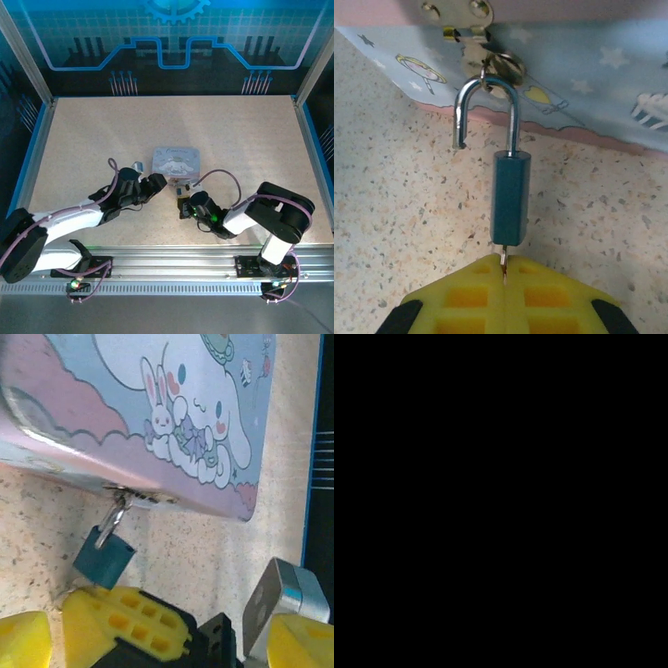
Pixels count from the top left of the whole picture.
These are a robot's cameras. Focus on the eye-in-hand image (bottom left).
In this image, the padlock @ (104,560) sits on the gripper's left.
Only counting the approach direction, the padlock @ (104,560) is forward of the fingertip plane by 3 inches.
